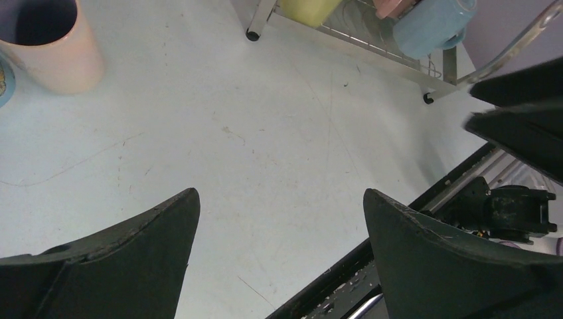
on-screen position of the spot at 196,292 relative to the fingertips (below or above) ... below
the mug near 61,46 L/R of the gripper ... left
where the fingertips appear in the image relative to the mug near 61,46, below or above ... below
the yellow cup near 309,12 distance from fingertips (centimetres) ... 35.3
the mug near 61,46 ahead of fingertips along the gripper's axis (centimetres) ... 17.6
